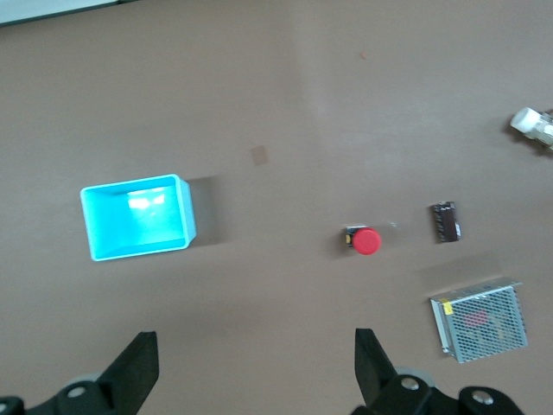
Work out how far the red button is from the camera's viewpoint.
474 mm
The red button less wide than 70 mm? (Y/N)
Y
